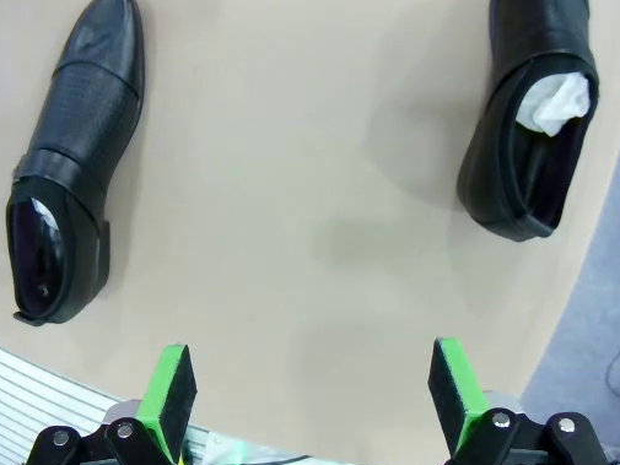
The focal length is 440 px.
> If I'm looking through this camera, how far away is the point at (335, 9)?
32.2 cm
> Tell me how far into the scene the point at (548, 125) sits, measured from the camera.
28.0 cm
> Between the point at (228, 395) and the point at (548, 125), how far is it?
36.5 cm
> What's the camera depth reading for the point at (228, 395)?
41.0 cm
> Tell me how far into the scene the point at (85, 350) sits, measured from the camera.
40.8 cm
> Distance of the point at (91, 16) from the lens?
29.8 cm
